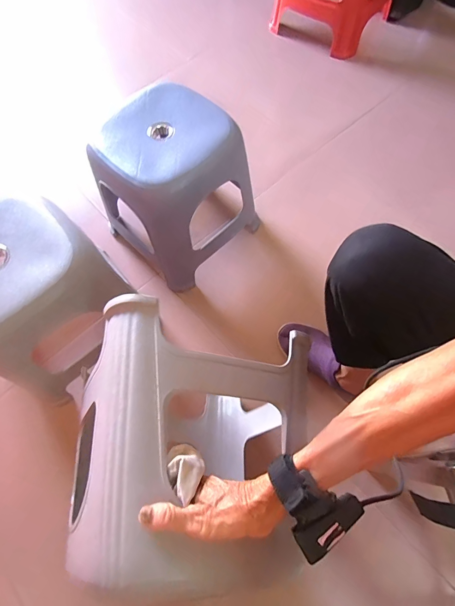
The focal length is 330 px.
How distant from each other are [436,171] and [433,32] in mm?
633

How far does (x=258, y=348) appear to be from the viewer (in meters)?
0.795

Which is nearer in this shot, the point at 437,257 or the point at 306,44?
the point at 437,257

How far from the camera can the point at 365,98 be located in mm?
1168

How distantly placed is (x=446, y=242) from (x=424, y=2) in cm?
95.4

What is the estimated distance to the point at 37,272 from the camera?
0.530m

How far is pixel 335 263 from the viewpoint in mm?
378

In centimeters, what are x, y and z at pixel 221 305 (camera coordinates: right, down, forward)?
(-1.6, 0.7, 83.4)

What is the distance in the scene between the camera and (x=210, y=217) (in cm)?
95.5

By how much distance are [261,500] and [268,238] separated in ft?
2.248

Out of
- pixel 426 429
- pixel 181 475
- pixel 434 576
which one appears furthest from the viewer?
pixel 434 576

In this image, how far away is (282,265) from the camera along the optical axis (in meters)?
0.884

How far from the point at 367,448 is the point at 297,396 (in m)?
0.164

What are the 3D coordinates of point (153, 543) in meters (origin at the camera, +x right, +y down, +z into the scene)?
(-0.068, 0.222, 0.309)

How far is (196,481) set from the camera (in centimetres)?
32.4

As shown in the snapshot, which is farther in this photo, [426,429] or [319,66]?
[319,66]

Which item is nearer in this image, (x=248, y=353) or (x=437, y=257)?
(x=437, y=257)

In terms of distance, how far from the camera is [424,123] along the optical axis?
3.438 ft

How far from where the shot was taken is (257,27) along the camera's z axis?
3.977 feet

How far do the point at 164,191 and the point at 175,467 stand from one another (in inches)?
17.72

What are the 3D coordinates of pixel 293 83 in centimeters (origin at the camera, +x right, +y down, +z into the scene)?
(23.3, -77.7, 118.4)

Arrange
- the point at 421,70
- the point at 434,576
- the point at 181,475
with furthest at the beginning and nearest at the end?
the point at 421,70, the point at 434,576, the point at 181,475

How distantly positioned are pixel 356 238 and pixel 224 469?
438 millimetres
